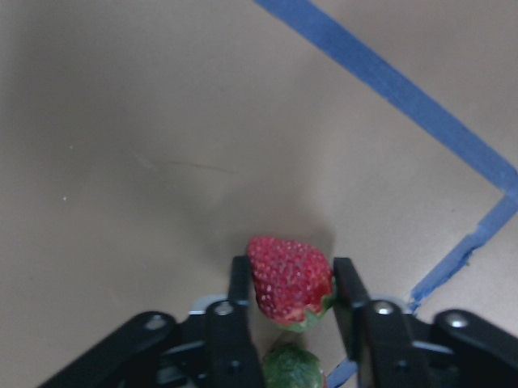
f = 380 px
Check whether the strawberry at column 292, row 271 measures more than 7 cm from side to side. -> no
